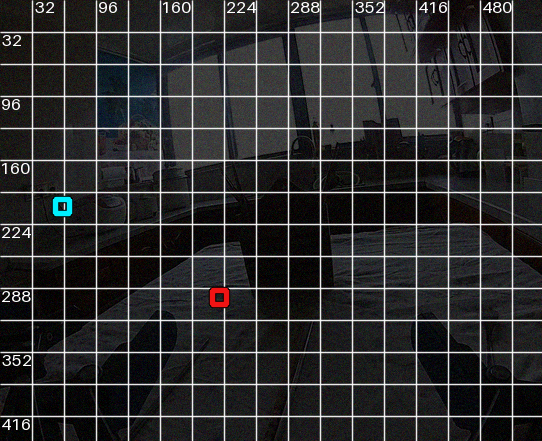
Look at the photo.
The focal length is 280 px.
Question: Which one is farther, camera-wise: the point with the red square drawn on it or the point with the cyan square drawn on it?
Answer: The point with the cyan square drawn on it

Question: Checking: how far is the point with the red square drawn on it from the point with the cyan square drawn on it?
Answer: 1490 millimetres

